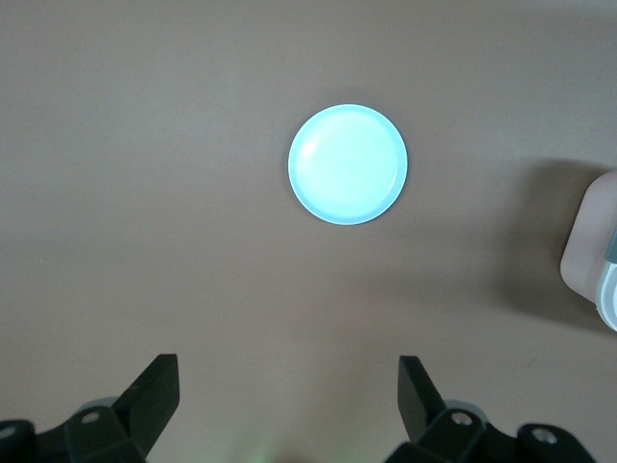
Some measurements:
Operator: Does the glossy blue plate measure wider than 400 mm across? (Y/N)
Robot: N.
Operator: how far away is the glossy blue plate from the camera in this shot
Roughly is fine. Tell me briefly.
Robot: Somewhere near 592 mm.
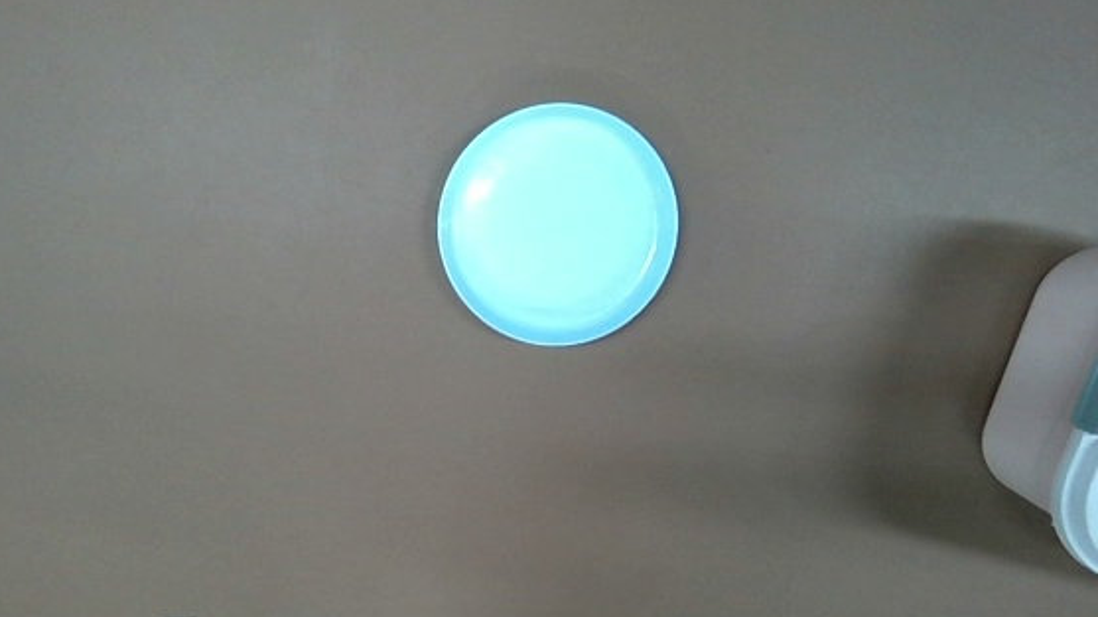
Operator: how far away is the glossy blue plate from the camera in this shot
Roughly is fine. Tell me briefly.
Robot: Somewhere near 603 mm.
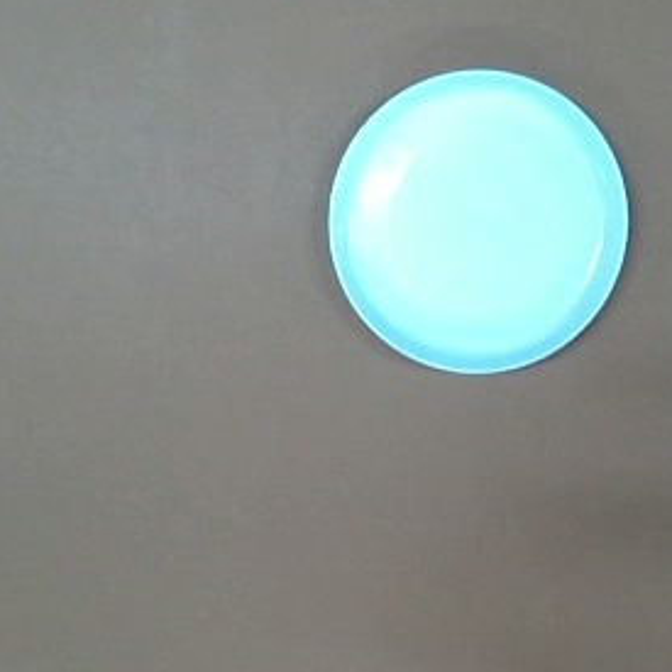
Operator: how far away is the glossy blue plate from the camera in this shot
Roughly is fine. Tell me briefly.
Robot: Somewhere near 596 mm.
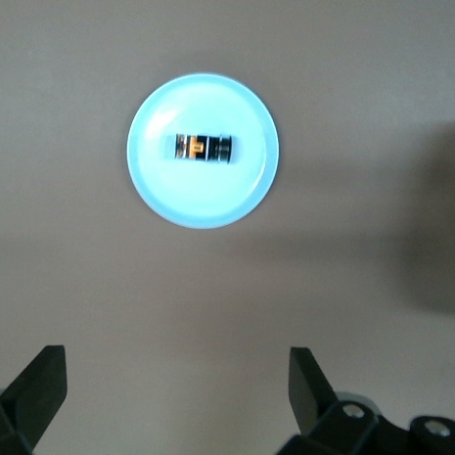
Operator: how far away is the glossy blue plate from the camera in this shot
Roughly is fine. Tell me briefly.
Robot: Somewhere near 486 mm.
